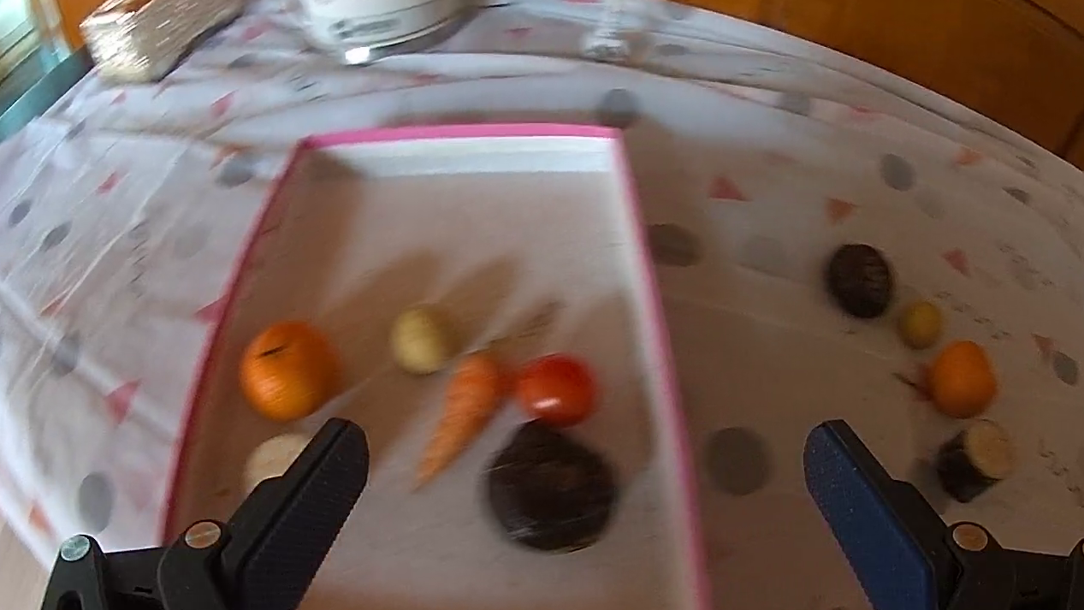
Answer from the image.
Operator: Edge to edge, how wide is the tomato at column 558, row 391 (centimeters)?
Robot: It's about 3.0 centimeters across.
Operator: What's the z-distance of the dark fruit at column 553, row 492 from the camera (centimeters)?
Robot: Its depth is about 15.9 centimeters.
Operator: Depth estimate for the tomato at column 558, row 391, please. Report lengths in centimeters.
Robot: Its depth is about 18.8 centimeters.
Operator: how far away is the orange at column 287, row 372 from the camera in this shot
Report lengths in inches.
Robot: 6.8 inches, roughly.
